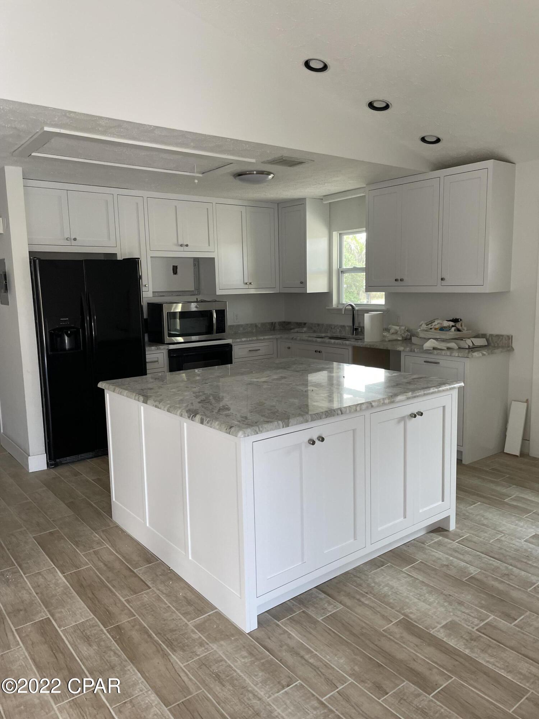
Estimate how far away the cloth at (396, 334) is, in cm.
539.4
